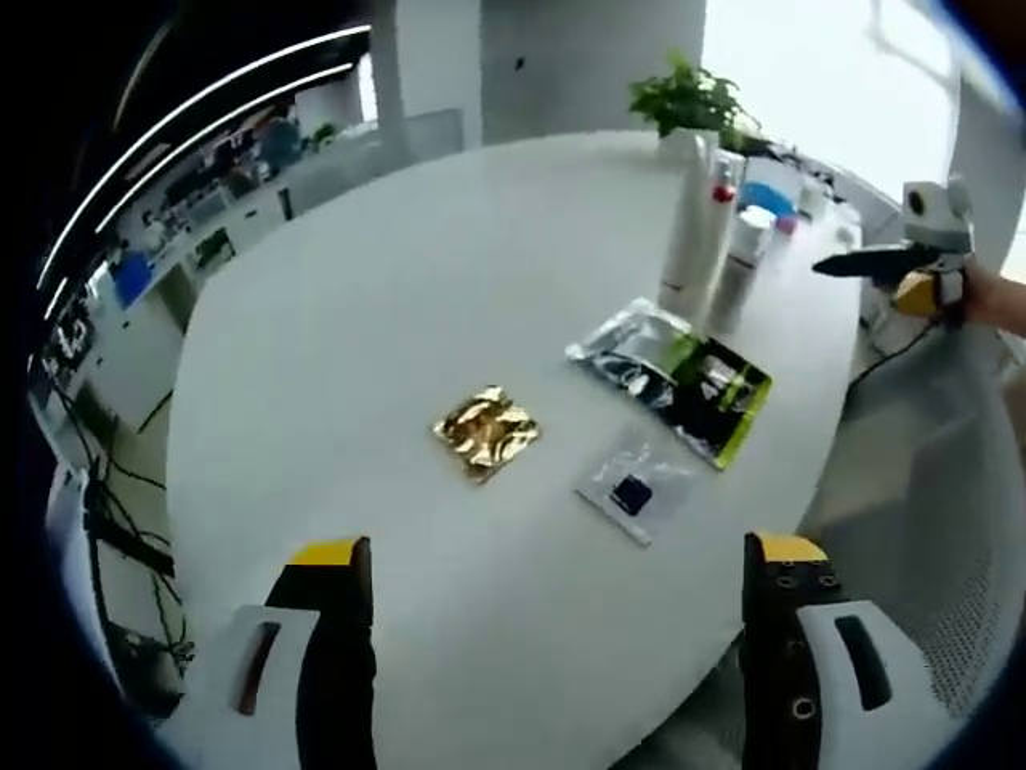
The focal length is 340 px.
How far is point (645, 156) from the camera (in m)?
0.828
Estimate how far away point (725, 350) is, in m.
0.287
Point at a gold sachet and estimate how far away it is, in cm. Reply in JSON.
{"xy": [486, 429], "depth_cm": 24.6}
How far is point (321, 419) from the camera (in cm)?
25.3
